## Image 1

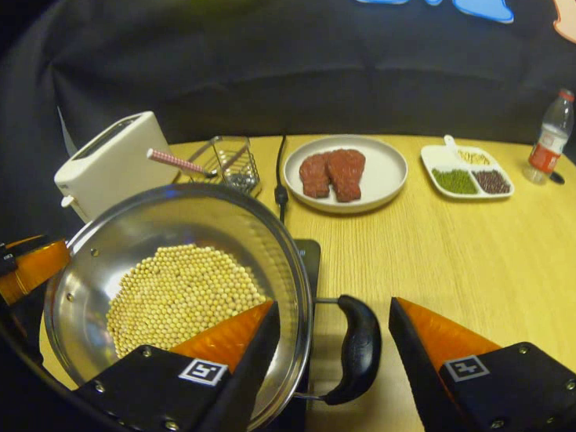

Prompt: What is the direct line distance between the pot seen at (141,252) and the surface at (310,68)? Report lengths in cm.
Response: Somewhere around 46.6 centimetres.

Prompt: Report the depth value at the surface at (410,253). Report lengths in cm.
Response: It's 29.0 centimetres away.

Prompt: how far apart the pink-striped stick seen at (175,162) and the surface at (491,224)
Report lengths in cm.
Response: It's about 45.0 centimetres.

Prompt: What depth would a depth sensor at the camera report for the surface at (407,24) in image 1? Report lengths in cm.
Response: Roughly 30.0 centimetres from the viewpoint.

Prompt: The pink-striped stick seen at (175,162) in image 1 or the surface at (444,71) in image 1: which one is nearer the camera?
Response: The pink-striped stick seen at (175,162) in image 1, by the look of it.

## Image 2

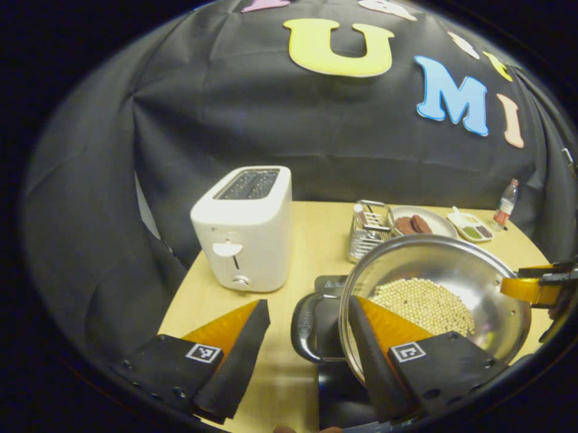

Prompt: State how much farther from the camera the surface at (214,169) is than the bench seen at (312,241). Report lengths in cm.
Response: Something like 10.1 centimetres.

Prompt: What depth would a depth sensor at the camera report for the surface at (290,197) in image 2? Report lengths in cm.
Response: I'd say 37.3 centimetres.

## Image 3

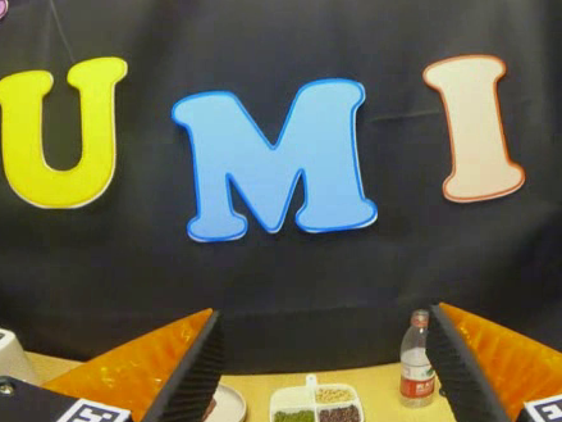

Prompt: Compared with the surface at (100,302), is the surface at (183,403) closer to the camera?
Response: yes

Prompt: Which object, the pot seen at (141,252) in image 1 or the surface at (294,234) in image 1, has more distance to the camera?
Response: My answer is the surface at (294,234) in image 1.

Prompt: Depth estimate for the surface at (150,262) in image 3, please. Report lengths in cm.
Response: Depth: 77.2 centimetres.

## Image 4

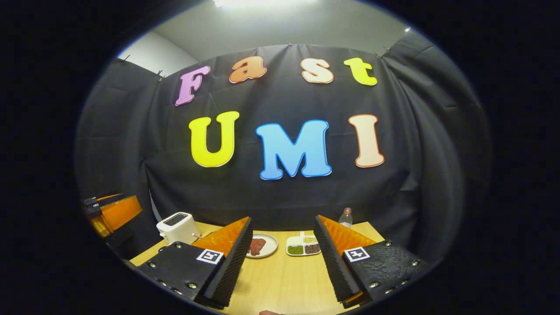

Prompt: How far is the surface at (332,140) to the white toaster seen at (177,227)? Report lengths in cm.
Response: Somewhere around 88.0 centimetres.

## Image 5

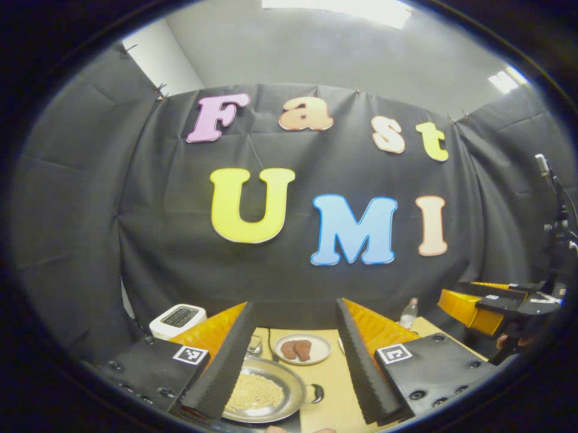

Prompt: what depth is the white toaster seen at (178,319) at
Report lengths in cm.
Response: That's 49.4 centimetres.

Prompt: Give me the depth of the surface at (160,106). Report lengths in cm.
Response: About 78.9 centimetres from the camera.

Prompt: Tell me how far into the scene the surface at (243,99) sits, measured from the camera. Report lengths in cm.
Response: About 84.1 centimetres.

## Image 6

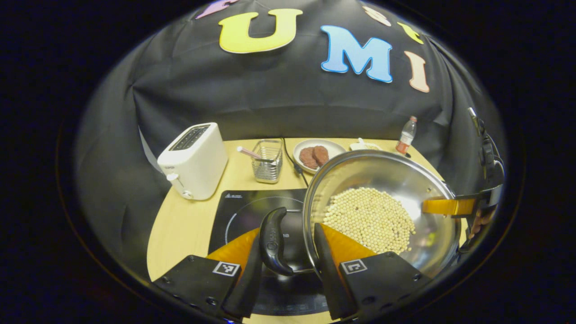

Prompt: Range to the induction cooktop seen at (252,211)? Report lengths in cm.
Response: Depth: 31.5 centimetres.

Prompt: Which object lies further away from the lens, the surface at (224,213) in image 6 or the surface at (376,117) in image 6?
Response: That's the surface at (376,117) in image 6.

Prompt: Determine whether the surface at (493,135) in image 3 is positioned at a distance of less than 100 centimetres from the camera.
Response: yes

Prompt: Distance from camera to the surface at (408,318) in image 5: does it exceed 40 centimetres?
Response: yes

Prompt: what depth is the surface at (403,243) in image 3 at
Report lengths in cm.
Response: Somewhere near 74.8 centimetres.

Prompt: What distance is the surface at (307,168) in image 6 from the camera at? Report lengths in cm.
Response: The surface at (307,168) in image 6 sits about 48.7 centimetres away.

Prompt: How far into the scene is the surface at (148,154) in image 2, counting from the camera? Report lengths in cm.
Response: Estimated at 49.2 centimetres.

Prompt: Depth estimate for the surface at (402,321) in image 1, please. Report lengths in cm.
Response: Maybe 11.3 centimetres.

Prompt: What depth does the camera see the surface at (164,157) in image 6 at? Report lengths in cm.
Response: Its depth is about 28.2 centimetres.

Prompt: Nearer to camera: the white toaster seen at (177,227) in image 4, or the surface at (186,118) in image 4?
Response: The closer one is the white toaster seen at (177,227) in image 4.

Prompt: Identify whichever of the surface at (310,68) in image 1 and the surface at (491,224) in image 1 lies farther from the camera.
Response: The surface at (310,68) in image 1, I'd say.

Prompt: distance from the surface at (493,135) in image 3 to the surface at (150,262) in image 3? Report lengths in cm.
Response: Around 71.9 centimetres.

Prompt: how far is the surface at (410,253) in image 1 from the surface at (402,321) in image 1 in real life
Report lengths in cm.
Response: Straight line: 20.2 centimetres.

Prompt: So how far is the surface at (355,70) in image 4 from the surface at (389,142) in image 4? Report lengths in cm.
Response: Approximately 55.5 centimetres.

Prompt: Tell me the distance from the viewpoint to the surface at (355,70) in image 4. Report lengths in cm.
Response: The surface at (355,70) in image 4 sits about 61.8 centimetres away.

